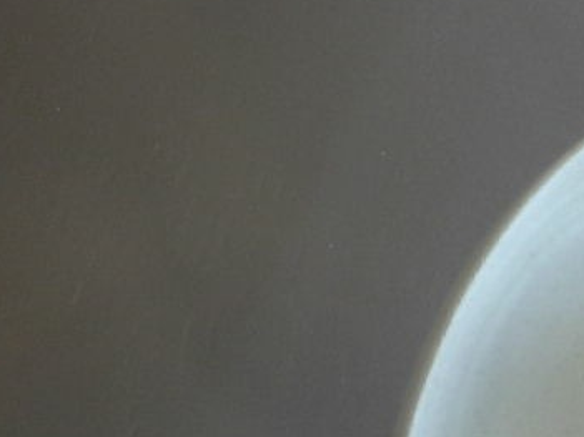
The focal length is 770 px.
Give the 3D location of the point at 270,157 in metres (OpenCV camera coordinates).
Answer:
(-0.008, -0.024, 0.297)

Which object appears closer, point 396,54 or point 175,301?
point 175,301

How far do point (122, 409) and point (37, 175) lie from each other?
87mm

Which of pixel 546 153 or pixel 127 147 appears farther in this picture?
pixel 546 153

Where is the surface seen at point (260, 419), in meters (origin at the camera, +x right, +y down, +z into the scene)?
(-0.011, 0.074, 0.295)

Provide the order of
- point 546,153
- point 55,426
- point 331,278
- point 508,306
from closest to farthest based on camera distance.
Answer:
point 508,306, point 55,426, point 331,278, point 546,153

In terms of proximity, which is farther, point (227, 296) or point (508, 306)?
point (227, 296)

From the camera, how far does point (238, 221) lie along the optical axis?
29.3 centimetres

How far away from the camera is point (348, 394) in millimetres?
305

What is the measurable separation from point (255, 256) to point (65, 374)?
7.7 cm

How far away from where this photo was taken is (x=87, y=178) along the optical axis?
27.8 centimetres

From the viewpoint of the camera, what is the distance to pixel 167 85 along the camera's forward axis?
0.937ft

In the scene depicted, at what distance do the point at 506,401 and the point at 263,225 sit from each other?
0.462ft

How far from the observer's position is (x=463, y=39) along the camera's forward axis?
32.0cm

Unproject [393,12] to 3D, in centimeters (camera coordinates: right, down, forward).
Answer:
(4.2, -8.5, 31.1)

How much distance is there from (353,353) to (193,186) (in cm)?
8.9

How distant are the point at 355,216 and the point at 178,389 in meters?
0.092

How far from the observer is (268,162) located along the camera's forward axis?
296 millimetres

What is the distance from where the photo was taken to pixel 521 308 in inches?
6.81

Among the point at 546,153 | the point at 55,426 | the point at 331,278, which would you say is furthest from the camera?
the point at 546,153

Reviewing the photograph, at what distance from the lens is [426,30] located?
31.5cm

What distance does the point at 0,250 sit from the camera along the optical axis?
0.270 meters

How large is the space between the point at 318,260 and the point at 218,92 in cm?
7.5
